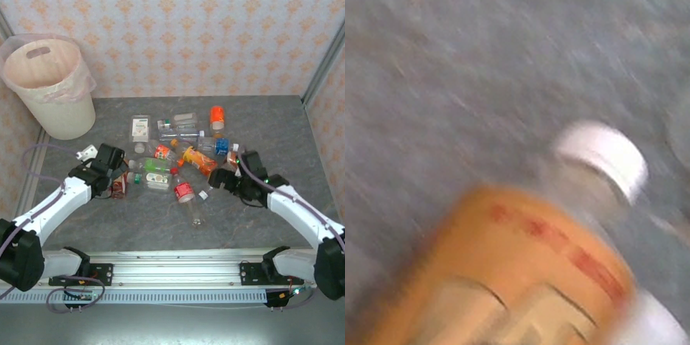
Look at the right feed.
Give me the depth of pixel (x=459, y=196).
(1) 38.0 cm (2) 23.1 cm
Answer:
(2) 23.1 cm
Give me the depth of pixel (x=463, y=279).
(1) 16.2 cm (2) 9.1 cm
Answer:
(1) 16.2 cm
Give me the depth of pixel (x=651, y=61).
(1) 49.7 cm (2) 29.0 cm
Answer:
(2) 29.0 cm
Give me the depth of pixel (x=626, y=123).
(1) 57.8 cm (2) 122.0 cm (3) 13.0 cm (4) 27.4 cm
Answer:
(4) 27.4 cm
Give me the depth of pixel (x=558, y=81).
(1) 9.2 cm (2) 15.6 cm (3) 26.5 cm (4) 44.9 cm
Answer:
(3) 26.5 cm
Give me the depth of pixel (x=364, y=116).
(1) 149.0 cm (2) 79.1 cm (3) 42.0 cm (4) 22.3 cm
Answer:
(4) 22.3 cm
